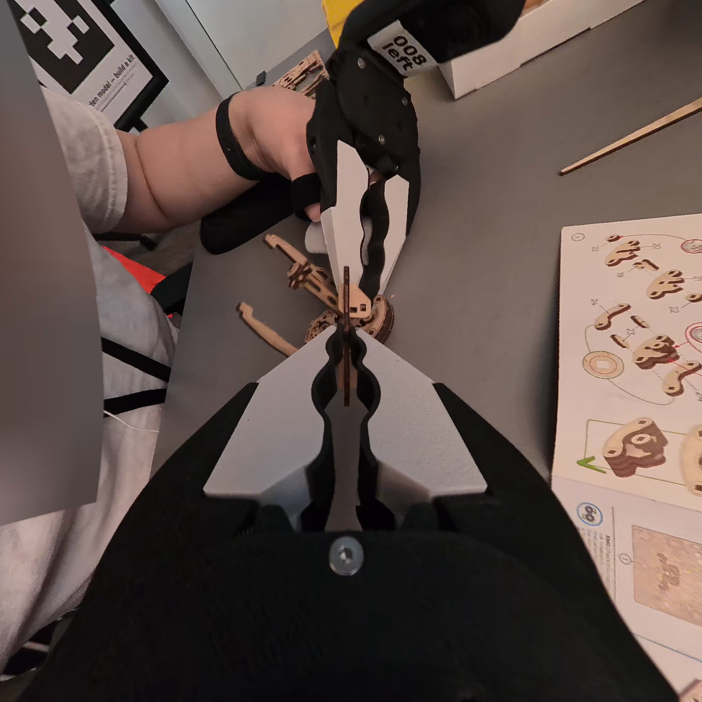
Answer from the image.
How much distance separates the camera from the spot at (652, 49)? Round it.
21 cm
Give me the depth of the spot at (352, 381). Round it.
20 cm
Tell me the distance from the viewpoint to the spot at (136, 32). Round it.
181 cm
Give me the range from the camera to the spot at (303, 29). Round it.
202 cm
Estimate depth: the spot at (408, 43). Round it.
17 cm
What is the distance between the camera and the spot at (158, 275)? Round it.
175 cm
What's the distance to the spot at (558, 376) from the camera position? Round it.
16 cm
